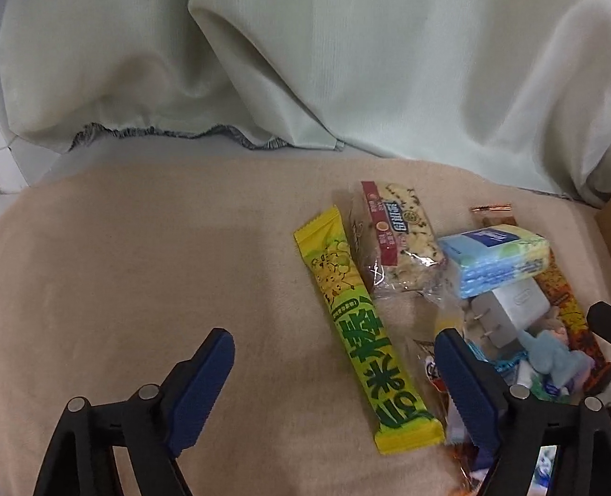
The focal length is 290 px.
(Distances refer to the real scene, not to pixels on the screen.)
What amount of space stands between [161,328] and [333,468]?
0.125 meters

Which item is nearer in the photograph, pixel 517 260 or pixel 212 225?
pixel 517 260

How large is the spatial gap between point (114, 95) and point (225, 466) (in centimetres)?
33.9

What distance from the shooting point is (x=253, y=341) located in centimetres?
15.6

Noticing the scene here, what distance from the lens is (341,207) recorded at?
22.0 centimetres

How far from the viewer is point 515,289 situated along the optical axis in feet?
0.486

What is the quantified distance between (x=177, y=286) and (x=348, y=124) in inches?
8.33

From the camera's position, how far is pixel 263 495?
4.11 inches

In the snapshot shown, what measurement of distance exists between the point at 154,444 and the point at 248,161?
0.240m

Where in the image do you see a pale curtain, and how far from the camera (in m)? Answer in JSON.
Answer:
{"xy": [329, 40], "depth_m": 0.190}

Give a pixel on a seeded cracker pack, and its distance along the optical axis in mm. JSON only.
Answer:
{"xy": [394, 237], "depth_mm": 154}

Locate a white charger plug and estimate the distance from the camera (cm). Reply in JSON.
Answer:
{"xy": [512, 308], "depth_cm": 14.1}

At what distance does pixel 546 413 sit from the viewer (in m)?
0.048

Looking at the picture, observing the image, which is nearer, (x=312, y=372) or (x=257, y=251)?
(x=312, y=372)

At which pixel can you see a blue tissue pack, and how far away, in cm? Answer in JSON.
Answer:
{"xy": [494, 261], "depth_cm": 13.7}

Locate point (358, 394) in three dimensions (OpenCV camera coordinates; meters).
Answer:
(0.027, 0.079, 0.139)

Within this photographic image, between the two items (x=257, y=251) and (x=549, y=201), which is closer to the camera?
(x=257, y=251)

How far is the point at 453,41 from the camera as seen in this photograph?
0.187 meters

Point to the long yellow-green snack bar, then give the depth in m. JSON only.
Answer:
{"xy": [366, 337], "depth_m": 0.139}

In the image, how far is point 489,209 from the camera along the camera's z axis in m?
0.221

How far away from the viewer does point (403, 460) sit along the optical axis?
4.52 inches

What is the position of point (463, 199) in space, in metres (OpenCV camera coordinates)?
(0.140, -0.044, 0.229)
